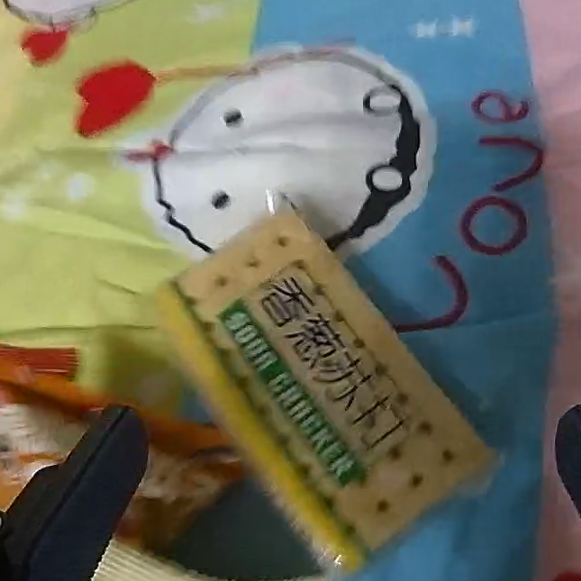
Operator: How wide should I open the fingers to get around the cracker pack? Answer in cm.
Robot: 5.5
